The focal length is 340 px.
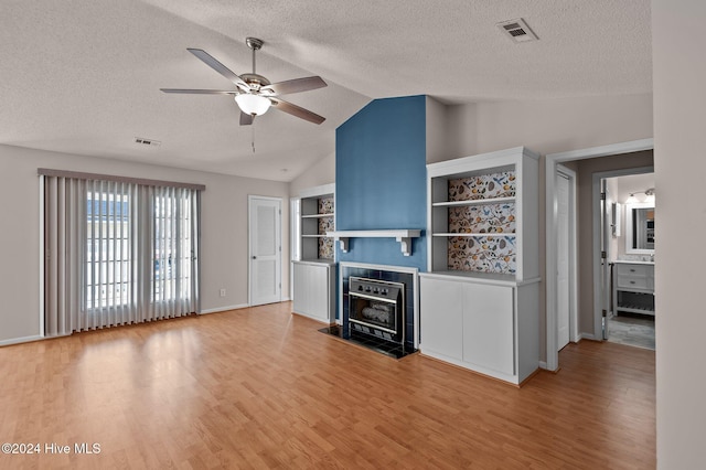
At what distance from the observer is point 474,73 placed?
2877 mm

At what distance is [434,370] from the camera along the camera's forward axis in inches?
133

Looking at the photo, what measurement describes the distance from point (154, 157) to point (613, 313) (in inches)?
295

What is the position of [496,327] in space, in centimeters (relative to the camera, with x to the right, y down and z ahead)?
(134, 85, 312)

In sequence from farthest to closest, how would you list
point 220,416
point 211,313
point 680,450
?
1. point 211,313
2. point 220,416
3. point 680,450

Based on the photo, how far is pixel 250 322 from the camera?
518 centimetres

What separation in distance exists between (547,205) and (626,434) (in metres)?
1.97

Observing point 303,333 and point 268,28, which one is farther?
point 303,333

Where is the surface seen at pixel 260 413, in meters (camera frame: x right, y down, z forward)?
(-0.70, 1.36, 2.56)

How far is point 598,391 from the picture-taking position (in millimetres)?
2889

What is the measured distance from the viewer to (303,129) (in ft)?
15.6

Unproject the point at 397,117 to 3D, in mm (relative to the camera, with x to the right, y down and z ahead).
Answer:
(555, -1459, 4184)

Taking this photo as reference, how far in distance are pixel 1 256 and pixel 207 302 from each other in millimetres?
2615

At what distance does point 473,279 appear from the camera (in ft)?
10.7

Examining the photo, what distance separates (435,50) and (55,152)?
4937 mm

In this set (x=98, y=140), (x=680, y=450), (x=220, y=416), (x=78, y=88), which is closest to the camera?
(x=680, y=450)

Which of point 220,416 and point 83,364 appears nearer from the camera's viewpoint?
point 220,416

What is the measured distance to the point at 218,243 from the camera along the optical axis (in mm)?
5941

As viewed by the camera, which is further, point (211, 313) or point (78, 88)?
point (211, 313)

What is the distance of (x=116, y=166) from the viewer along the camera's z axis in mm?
4891

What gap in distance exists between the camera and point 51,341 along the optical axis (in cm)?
430

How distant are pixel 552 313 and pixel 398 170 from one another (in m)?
2.29

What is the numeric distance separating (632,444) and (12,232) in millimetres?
6485
